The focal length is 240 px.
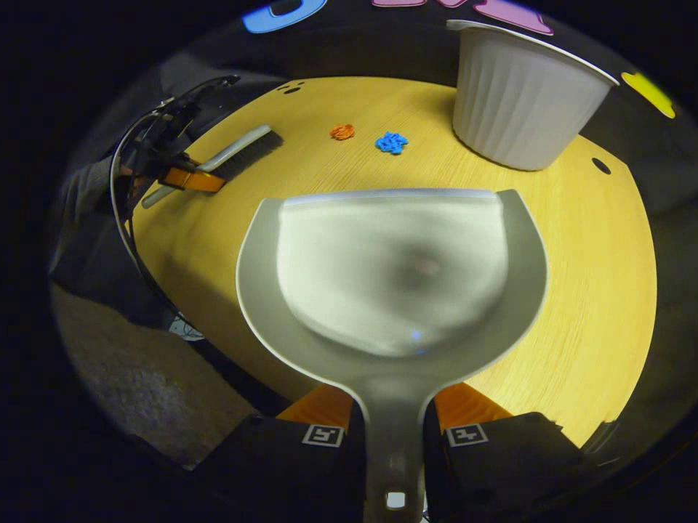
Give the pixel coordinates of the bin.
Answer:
[523,102]

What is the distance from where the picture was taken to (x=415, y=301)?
0.503ft

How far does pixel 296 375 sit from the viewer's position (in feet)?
0.68

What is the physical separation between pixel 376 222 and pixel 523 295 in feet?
0.39

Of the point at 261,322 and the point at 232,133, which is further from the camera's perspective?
the point at 232,133

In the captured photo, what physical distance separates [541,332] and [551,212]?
17.9cm

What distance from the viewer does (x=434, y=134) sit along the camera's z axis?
11.82 inches

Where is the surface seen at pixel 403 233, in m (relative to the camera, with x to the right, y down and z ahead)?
(0.039, -0.024, 0.167)

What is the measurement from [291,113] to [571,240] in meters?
0.58

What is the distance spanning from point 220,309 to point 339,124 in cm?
37.9

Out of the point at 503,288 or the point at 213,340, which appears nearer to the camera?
the point at 503,288

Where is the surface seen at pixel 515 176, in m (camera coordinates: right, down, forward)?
(0.223, -0.139, 0.242)

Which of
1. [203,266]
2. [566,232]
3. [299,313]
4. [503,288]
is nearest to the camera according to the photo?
[503,288]

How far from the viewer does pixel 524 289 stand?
0.11 meters

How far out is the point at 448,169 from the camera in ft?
0.87

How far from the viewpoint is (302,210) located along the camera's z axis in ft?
0.61

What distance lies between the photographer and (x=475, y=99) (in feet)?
0.61

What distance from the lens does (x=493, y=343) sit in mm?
106

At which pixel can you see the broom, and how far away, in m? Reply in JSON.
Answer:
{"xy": [236, 156], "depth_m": 0.312}
